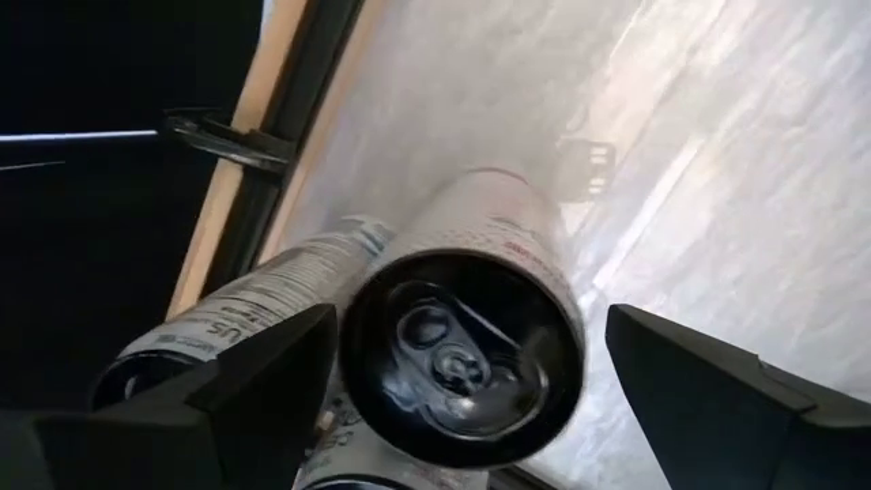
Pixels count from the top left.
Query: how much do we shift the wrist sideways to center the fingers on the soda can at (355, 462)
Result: 30 mm to the left
